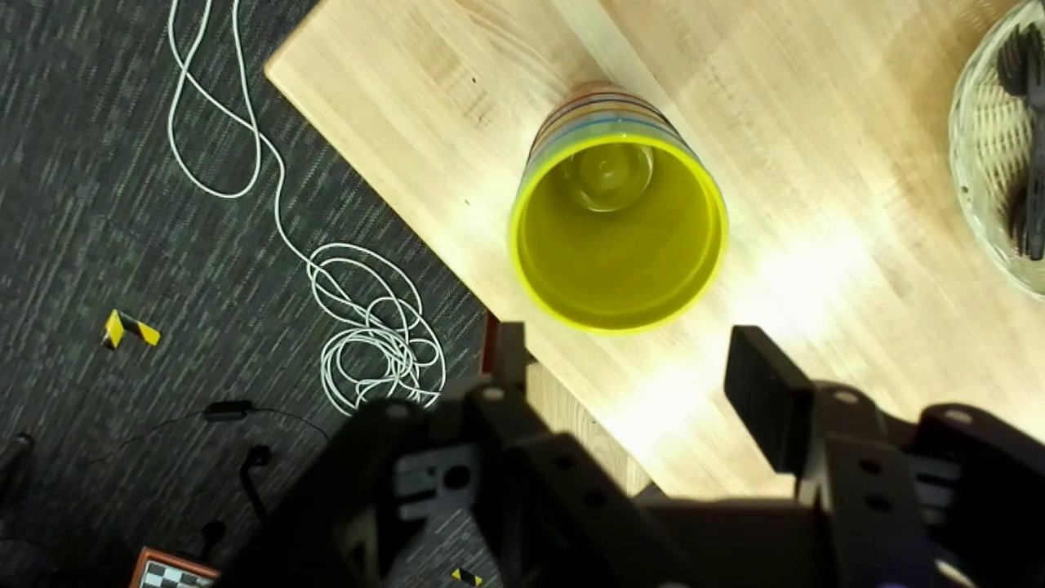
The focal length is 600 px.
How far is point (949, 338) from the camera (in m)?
0.53
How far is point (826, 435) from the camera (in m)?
0.11
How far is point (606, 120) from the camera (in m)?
0.25
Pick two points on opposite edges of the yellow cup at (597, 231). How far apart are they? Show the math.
Physical span ≈ 8.6 cm
Edge pixels: (531, 295), (687, 145)
Span in the image = √((687 - 531)² + (295 - 145)²) = 216 px
